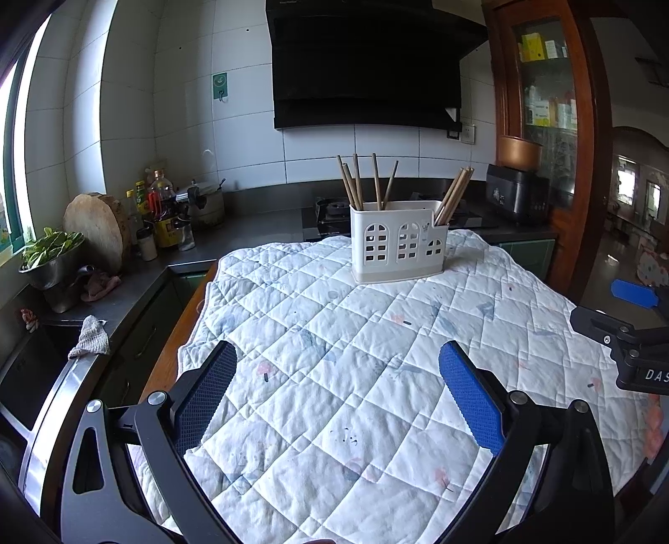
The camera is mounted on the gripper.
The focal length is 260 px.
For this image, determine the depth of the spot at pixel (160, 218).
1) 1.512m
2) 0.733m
2) 0.733m
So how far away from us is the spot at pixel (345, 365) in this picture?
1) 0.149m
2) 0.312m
2) 0.312m
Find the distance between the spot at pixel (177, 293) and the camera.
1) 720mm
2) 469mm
1) 720mm
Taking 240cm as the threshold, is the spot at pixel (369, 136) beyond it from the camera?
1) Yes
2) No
2) No
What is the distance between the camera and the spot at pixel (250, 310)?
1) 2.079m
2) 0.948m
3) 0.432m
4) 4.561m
3) 0.432m
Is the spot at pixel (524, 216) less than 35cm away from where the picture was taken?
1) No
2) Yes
1) No
